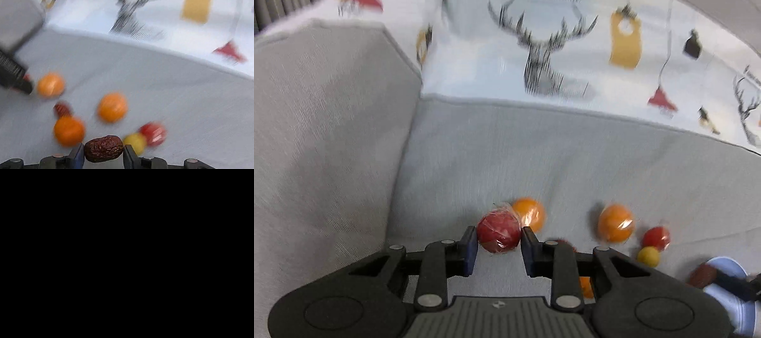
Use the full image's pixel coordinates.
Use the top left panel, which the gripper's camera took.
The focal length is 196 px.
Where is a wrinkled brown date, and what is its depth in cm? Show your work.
Pixel: (103, 148)
Opposite edges: (101, 137), (107, 160)
Size in the image = √((107 - 101)² + (160 - 137)²) = 24 px
Actual size ≈ 1.8 cm
Depth = focal length × actual size / size in the image = 196 × 1.8 / 24 = 14.7 cm
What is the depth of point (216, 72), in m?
0.32
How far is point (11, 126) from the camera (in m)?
0.25
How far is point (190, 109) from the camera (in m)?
0.27
